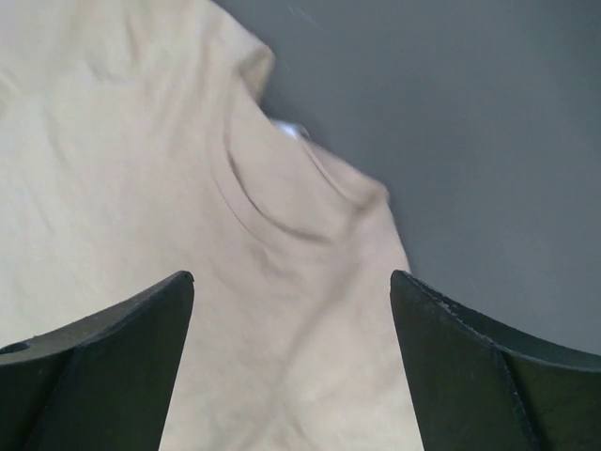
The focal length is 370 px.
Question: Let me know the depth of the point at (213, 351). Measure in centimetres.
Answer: approx. 30 centimetres

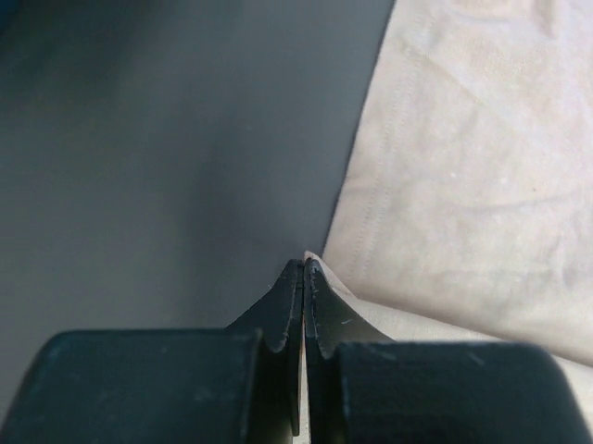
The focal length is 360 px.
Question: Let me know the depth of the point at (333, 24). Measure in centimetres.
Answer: approx. 18 centimetres

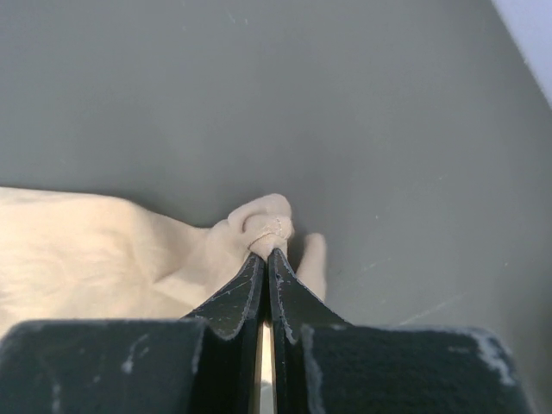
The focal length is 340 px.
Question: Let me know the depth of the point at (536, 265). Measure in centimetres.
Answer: approx. 31 centimetres

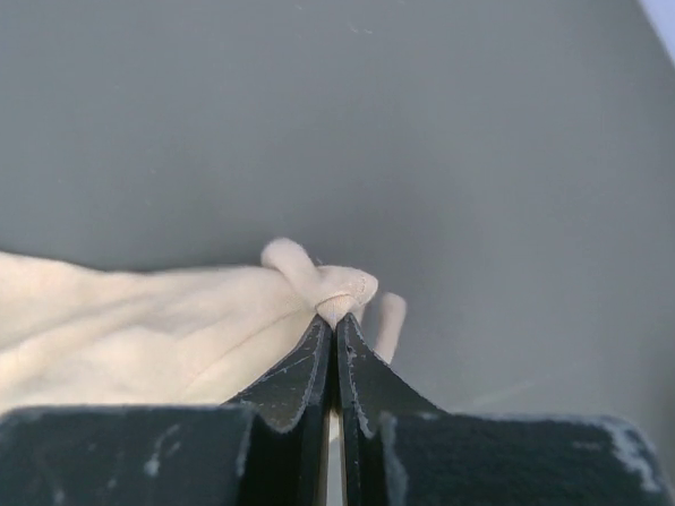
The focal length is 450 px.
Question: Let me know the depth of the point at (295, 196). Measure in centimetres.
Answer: approx. 37 centimetres

